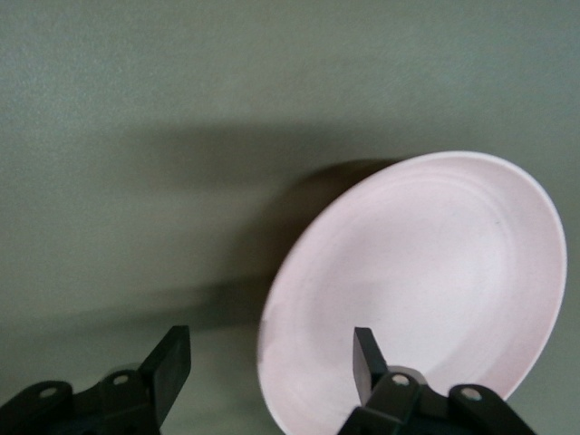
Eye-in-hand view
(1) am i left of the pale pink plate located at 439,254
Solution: Yes.
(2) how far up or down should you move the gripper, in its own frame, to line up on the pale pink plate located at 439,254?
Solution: Up 3.7 centimeters.
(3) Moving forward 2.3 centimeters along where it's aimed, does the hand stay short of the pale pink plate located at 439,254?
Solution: Yes.
